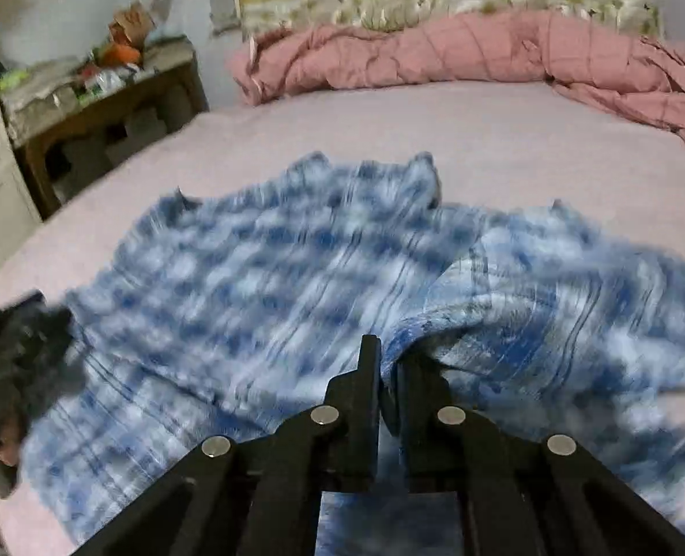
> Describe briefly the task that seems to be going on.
Folding or spreading out clothing
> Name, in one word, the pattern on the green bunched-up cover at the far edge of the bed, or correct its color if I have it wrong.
Pink
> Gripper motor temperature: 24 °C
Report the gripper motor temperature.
The gripper motor temperature is 24 °C.
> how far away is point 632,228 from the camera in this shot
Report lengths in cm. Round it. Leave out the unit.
25
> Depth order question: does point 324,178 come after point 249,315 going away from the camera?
Yes
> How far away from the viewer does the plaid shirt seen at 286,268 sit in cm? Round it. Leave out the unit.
28
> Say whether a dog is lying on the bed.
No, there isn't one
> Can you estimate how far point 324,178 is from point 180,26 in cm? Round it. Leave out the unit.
151
